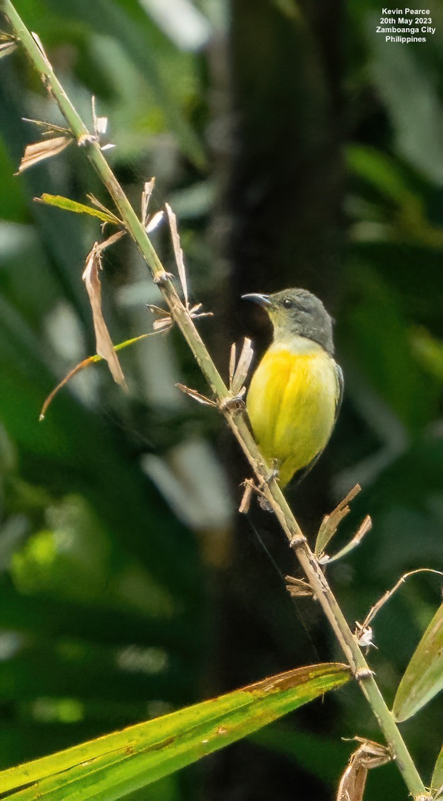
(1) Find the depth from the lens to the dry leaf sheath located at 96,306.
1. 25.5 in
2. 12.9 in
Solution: 2
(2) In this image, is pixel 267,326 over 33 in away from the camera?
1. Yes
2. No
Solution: 2
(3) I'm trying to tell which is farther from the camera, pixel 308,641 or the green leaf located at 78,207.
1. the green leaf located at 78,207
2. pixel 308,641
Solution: 2
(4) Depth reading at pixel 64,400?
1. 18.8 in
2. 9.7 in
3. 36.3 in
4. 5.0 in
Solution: 1
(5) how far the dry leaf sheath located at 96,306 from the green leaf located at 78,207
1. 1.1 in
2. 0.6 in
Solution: 1
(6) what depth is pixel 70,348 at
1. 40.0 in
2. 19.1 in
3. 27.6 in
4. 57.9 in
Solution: 2
